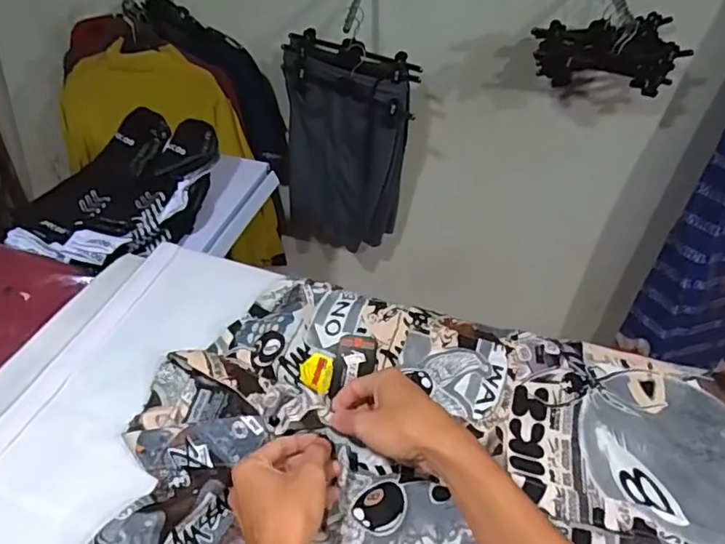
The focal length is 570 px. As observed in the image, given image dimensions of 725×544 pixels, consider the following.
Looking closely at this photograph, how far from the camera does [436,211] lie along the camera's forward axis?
1704 millimetres

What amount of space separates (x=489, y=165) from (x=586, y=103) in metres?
0.29

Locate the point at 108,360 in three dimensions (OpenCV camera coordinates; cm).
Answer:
(-28.0, 9.7, 62.3)

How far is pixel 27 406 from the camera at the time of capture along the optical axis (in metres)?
0.57

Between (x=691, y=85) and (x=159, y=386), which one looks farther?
(x=691, y=85)

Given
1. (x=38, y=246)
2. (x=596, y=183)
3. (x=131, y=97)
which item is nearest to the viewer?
(x=38, y=246)

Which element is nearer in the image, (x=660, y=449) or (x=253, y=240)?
(x=660, y=449)

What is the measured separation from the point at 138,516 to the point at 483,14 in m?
1.41

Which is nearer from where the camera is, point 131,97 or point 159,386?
point 159,386

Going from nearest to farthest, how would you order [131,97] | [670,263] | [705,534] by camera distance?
[705,534] < [131,97] < [670,263]

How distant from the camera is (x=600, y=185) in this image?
5.285 feet

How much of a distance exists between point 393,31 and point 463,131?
12.82 inches

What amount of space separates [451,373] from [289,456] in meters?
0.20

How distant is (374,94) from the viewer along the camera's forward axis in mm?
1289

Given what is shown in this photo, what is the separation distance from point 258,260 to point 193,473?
1.10m

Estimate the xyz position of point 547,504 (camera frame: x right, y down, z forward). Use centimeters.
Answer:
(17.1, 21.5, 53.2)

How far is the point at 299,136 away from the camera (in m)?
1.43

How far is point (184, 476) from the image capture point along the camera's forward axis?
52.7 cm

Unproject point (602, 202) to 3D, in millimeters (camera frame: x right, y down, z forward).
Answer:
(677, -196, 1627)

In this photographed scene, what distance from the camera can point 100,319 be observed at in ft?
2.17

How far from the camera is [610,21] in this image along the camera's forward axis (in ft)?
4.03

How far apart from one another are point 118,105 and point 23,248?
1.938ft

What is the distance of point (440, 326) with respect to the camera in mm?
671
